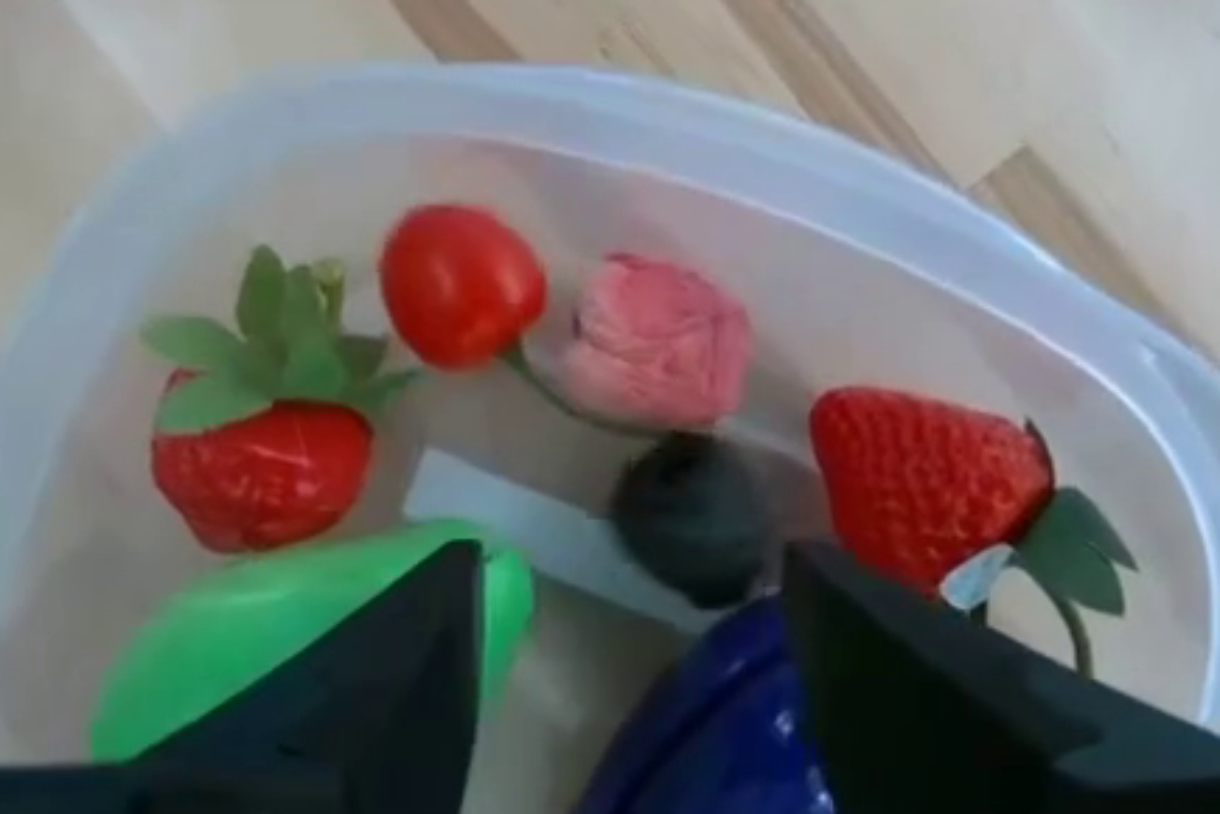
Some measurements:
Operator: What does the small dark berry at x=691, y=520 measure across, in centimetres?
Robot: Maybe 2.7 centimetres.
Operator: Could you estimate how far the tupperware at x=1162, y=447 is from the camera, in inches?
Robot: 5.9 inches from the camera.
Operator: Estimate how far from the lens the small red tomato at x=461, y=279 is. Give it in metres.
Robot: It's 0.129 metres away.
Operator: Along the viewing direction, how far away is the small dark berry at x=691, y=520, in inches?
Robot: Maybe 5.6 inches.
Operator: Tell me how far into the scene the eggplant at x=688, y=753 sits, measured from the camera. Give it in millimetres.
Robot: 127 millimetres from the camera.
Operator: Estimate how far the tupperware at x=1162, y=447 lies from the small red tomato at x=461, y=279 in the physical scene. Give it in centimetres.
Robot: Straight line: 11.7 centimetres.
